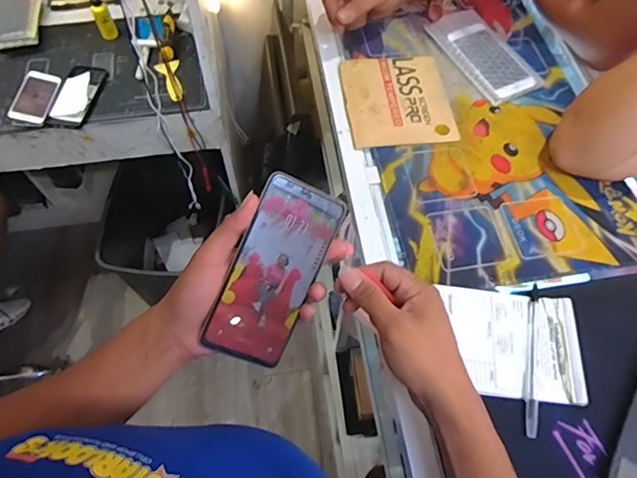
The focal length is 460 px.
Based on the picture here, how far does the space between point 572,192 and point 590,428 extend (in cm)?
26.6

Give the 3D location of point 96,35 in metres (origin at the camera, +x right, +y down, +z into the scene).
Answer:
(-0.511, -0.468, 1.058)

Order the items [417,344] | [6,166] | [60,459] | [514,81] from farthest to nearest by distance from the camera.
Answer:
[6,166], [514,81], [417,344], [60,459]

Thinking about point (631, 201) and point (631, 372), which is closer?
point (631, 372)

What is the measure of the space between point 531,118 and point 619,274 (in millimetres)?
228

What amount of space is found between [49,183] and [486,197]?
139.1cm

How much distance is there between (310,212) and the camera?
40.5 centimetres

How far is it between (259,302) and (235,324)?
0.027 metres

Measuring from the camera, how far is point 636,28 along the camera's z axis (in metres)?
0.563

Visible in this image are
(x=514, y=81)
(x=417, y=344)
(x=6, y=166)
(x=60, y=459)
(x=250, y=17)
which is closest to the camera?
(x=60, y=459)

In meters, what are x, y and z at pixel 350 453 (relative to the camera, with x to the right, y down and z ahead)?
(0.076, 0.515, 1.108)

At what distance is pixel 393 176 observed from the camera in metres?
0.563

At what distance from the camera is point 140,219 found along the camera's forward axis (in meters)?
1.290

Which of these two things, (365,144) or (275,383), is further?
(275,383)

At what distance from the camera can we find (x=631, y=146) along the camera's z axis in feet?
1.648

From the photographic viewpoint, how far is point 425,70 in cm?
64.3

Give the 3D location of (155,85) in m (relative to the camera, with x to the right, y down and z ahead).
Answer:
(-0.329, -0.309, 0.931)

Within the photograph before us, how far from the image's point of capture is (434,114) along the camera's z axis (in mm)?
604

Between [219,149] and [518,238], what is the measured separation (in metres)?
0.739

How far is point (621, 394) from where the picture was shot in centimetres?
43.9

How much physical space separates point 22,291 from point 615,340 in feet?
5.727

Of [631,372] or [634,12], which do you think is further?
[634,12]

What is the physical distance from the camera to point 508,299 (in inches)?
19.12
